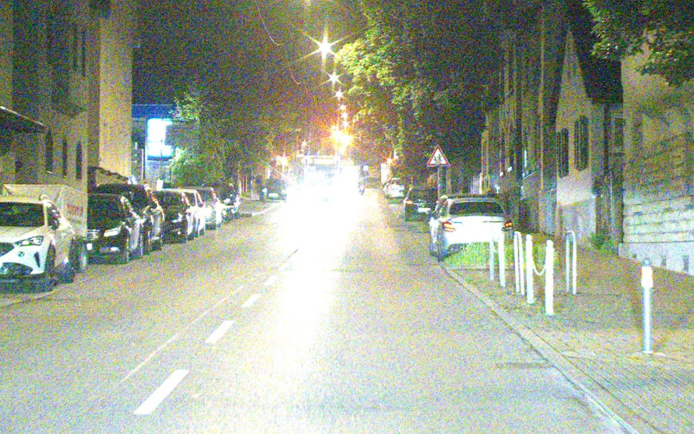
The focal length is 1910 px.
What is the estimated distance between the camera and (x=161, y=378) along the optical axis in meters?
15.8

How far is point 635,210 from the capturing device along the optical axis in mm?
44692

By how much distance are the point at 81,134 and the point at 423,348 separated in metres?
39.0

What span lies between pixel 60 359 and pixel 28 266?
1242 centimetres

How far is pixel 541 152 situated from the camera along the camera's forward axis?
226 feet

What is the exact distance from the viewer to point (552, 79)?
63.2 metres

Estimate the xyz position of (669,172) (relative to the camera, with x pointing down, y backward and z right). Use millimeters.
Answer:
(-886, -38745, 6557)

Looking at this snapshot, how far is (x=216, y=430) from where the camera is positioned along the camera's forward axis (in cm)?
1241

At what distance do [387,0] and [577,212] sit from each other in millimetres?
13307

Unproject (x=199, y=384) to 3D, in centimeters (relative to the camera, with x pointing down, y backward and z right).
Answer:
(133, -1533, -118)

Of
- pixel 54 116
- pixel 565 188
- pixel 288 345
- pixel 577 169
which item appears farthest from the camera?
pixel 565 188

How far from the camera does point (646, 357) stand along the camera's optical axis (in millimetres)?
17702

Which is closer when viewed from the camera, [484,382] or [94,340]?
[484,382]

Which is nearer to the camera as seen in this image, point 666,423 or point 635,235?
point 666,423

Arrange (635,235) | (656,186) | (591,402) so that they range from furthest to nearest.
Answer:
(635,235) → (656,186) → (591,402)

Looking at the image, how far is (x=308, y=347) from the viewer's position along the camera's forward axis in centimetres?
1908

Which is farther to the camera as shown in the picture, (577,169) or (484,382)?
(577,169)

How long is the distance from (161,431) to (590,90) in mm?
41800

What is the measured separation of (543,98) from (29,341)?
162 ft

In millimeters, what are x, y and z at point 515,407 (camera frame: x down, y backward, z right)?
(1370, -13790, 1220)

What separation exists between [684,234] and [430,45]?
27383 mm

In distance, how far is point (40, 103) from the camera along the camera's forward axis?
52.7m

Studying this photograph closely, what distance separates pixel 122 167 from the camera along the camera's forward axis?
67.1 meters
